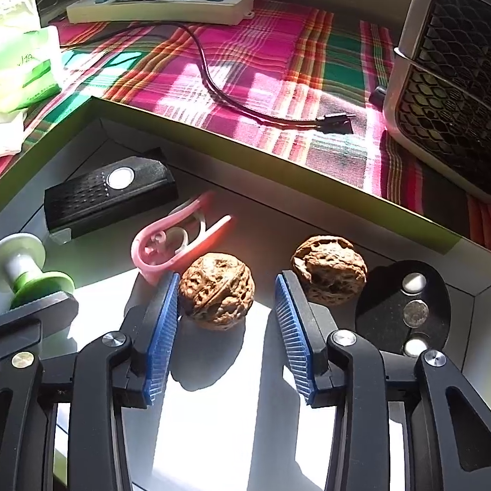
### which way does the black remote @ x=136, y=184 need to move to get to the walnut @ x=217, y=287? left or right?
right

### Please say which way the pink clip must be moved horizontally for it to be centred in this photo.
right

### Do you think the walnut is too wide for the gripper fingers if they open to 1 cm? Reply YES or NO.
YES

### Compared to the black remote, which way vertically is the walnut in the image, down or up?
down

